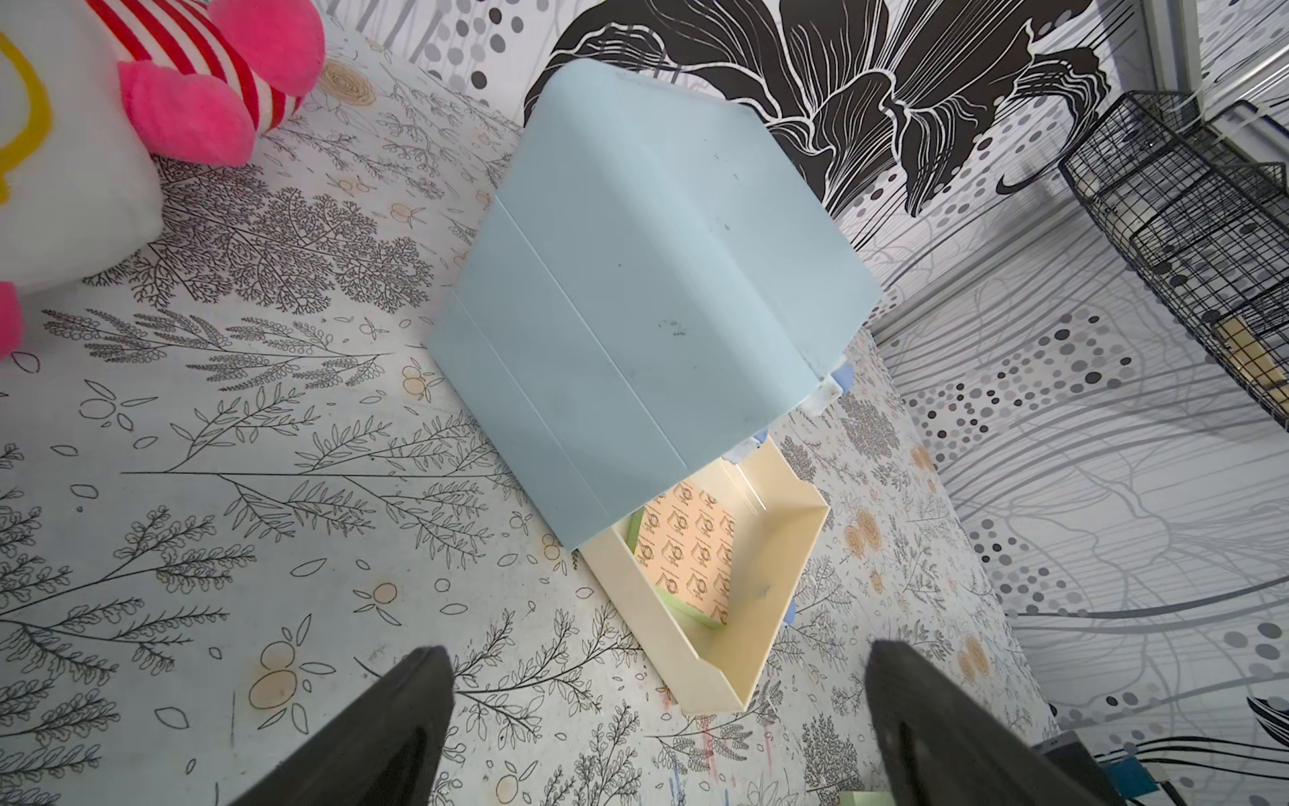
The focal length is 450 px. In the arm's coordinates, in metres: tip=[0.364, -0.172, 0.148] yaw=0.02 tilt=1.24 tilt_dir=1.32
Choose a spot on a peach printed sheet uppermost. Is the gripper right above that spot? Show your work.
Peach printed sheet uppermost: pixel (691, 551)
Where the gripper would land: (438, 726)
Gap right in the picture ~ 0.127 m
Gap up in the picture ~ 0.092 m
Picture right, in the arm's axes = (cos(yaw), sin(yaw)) = (cos(0.02), sin(0.02)) = (1.000, 0.020)
Picture up, in the arm's axes = (-sin(yaw), cos(yaw)) = (-0.020, 1.000)
Move = gap right * picture right + gap up * picture up = 0.127 * (1.000, 0.020) + 0.092 * (-0.020, 1.000) = (0.125, 0.095) m
Target = tip + move = (0.364, -0.172) + (0.125, 0.095) = (0.489, -0.077) m
Distance to move = sqrt(0.125**2 + 0.095**2) = 0.157 m
Lined up (within 0.02 m)? 0.157 >= 0.02, so no
